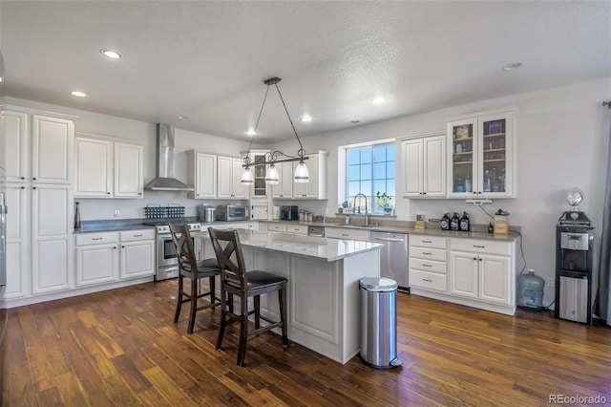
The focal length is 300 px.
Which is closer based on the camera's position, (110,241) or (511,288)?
(511,288)

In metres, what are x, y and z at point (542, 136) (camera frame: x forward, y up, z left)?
(3.67, 0.84, -2.95)

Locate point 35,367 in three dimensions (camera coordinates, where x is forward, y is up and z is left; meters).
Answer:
(2.38, -1.32, 2.17)

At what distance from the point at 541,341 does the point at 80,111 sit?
656 centimetres

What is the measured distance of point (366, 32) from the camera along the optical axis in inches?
94.5

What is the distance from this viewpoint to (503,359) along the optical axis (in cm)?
247

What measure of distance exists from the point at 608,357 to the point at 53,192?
6224 mm

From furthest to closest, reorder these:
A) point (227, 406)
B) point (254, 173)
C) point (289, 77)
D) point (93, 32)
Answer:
1. point (254, 173)
2. point (289, 77)
3. point (93, 32)
4. point (227, 406)

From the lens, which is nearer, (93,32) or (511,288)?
(93,32)

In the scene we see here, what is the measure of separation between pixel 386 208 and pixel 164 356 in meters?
3.96

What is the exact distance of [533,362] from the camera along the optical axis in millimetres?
2422

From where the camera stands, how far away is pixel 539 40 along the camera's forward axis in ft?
8.24

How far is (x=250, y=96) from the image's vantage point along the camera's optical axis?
152 inches

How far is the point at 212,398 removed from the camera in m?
2.01

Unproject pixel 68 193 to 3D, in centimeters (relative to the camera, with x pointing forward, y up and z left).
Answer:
(402, 14, 323)

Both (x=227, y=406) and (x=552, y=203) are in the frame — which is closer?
(x=227, y=406)

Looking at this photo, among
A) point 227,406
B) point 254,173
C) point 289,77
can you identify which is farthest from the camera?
point 254,173

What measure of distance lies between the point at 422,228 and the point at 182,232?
3.36m

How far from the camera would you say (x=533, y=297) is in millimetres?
3586

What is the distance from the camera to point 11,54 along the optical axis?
2.75 meters

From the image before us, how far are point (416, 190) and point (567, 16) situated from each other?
2639mm

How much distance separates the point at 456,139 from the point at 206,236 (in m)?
3.57

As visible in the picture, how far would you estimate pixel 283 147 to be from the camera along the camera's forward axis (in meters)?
6.83
